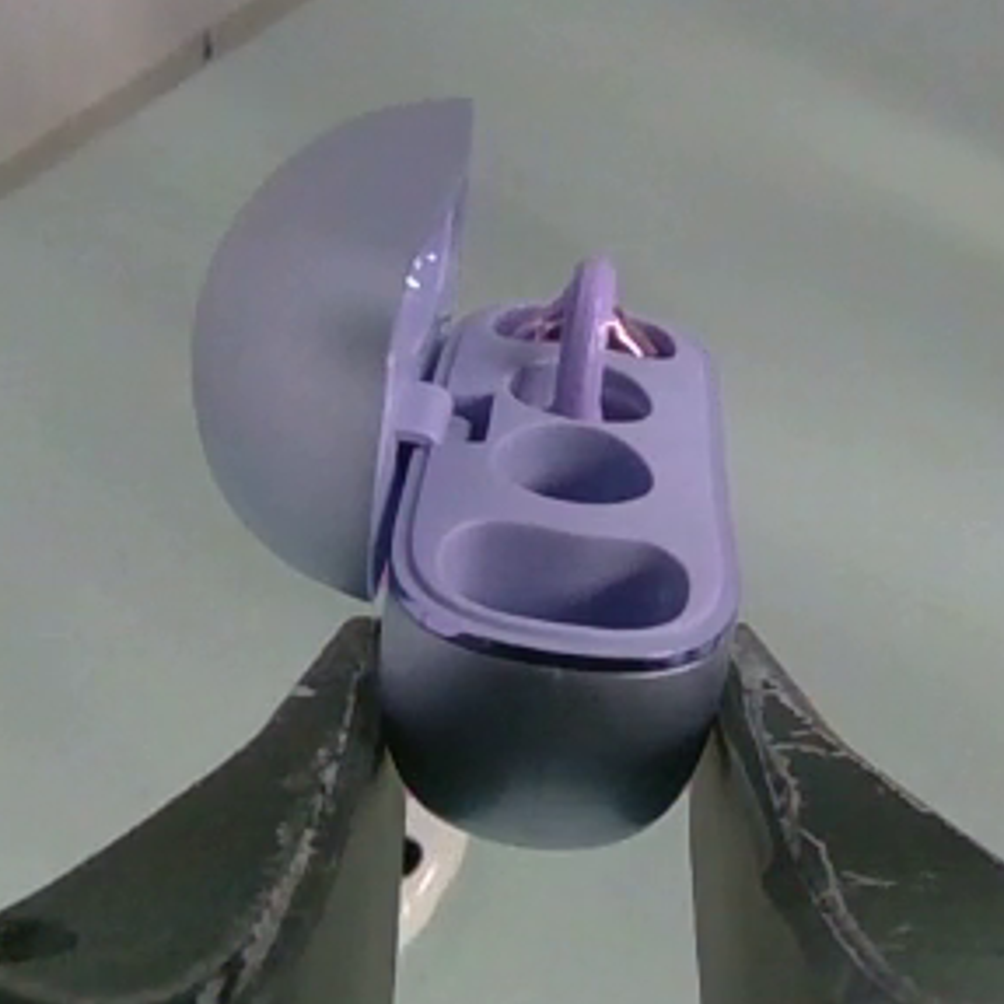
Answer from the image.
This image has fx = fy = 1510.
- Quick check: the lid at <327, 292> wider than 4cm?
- no
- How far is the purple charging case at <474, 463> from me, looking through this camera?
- 12.4cm
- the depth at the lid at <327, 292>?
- 11.3cm
